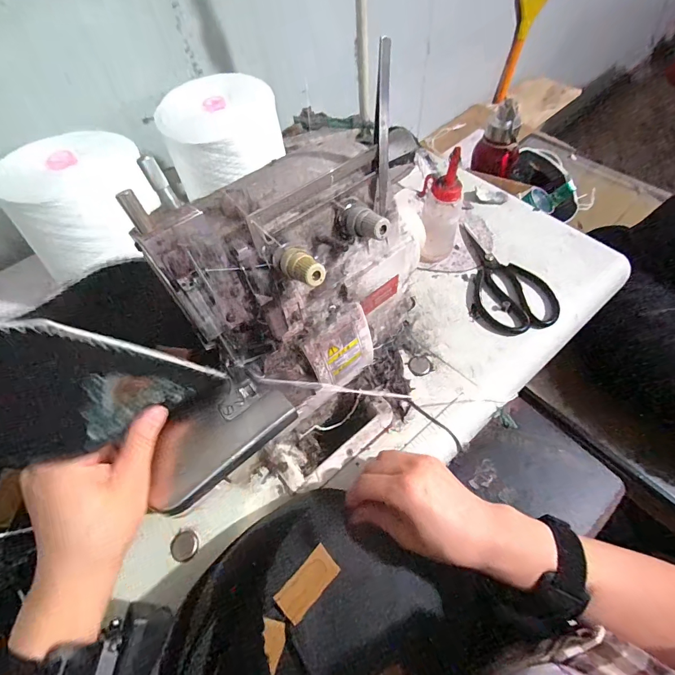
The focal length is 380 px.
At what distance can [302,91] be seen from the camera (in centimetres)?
70.5

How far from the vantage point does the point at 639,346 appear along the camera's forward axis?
25.61 inches

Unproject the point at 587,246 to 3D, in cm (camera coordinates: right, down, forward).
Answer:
(34.5, -12.5, 52.3)

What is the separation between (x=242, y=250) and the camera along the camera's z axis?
0.268 meters

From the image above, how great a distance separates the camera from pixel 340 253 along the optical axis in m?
0.332

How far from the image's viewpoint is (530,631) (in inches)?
10.62

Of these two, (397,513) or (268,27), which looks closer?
(397,513)

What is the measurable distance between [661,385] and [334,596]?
2.004 ft

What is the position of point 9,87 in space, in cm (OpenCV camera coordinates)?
(-42.6, -32.4, 49.1)

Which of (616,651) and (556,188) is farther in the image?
(556,188)

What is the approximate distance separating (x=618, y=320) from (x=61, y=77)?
3.214 feet

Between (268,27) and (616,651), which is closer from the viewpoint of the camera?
(616,651)

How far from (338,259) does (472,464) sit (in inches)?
10.74

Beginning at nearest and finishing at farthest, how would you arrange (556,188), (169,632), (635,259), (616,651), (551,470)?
(616,651), (169,632), (551,470), (556,188), (635,259)

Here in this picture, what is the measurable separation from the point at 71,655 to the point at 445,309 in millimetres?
454

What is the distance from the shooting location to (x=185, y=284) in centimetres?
25.3

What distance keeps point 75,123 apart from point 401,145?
19.55 inches

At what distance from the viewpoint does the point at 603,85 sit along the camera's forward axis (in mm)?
1643

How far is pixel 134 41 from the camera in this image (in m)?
0.544

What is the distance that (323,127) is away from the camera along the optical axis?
63.6 centimetres

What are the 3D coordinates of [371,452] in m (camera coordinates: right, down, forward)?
(0.035, 0.121, 0.398)

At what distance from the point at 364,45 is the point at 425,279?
13.34 inches

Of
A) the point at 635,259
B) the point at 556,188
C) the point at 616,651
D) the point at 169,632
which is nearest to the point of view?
the point at 616,651
